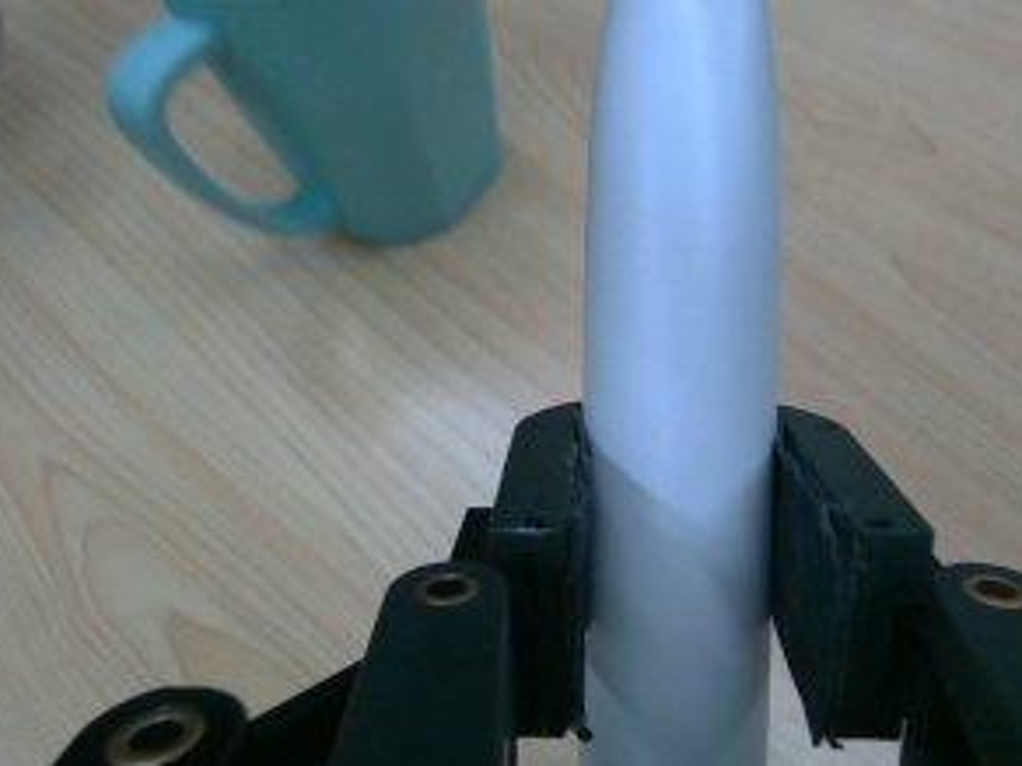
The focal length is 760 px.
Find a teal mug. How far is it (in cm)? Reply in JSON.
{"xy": [355, 78], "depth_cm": 20.6}
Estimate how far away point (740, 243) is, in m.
0.089
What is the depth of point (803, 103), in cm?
28.4
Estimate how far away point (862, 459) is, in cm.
8.7
